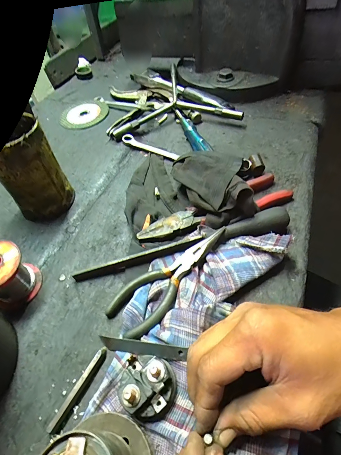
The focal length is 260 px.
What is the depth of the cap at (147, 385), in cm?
21.3
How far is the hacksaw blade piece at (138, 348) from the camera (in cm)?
23.9
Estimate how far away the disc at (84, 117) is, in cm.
52.6
